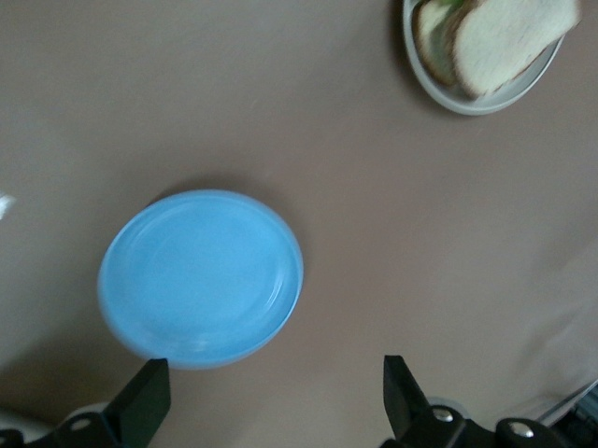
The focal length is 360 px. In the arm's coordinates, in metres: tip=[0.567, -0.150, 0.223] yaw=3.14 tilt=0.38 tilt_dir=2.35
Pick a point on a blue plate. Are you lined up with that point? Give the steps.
Blue plate: at (200, 280)
Where the gripper would land: (231, 216)
Offset right in the picture ≈ -0.038 m
Offset up in the picture ≈ -0.069 m
Picture right, in the arm's axes = (cos(yaw), sin(yaw)) = (cos(3.14), sin(3.14)) = (-1.000, 0.002)
Picture up, in the arm's axes = (-sin(yaw), cos(yaw)) = (-0.002, -1.000)
Move = offset right × picture right + offset up × picture up = -0.038 × (-1.000, 0.002) + (-0.069) × (-0.002, -1.000) = (0.038, 0.069) m
New position = tip + move = (0.567, -0.150) + (0.038, 0.069) = (0.605, -0.081) m
Distance to move = √(0.038² + 0.069²) = 0.079 m
Lined up (within 0.02 m)? 0.079 ≥ 0.02, so no
